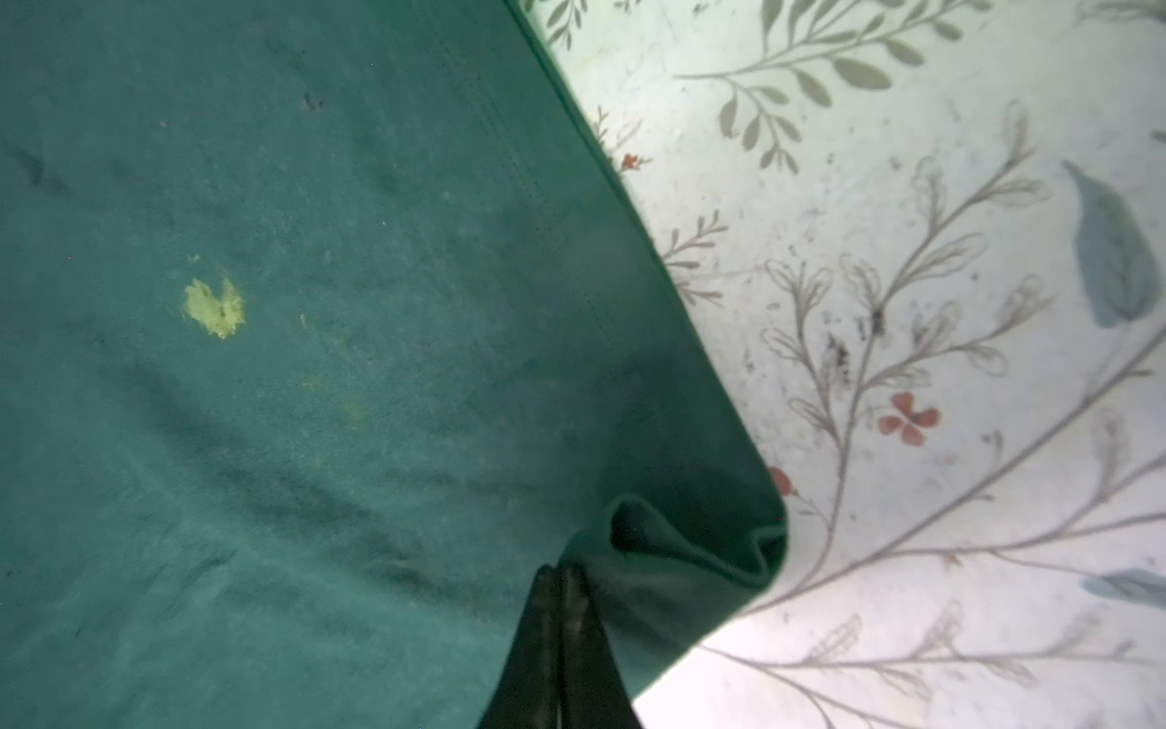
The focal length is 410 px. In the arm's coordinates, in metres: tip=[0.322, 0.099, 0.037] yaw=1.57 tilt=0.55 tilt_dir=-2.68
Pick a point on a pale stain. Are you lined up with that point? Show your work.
Pale stain: pixel (214, 308)
Where the gripper would land: (558, 589)
Offset right in the picture: about -0.123 m
Offset up in the picture: about 0.066 m
Picture right, in the arm's axes = (cos(yaw), sin(yaw)) = (cos(1.57), sin(1.57)) = (0.001, 1.000)
Picture up, in the arm's axes = (-sin(yaw), cos(yaw)) = (-1.000, 0.001)
Move = offset right * picture right + offset up * picture up = -0.123 * (0.001, 1.000) + 0.066 * (-1.000, 0.001) = (-0.066, -0.123) m
Target = tip + move = (0.322, 0.099) + (-0.066, -0.123) = (0.256, -0.024) m
Distance to move = sqrt((-0.066)^2 + (-0.123)^2) = 0.140 m
Lined up (within 0.02 m)? 0.140 >= 0.02, so no
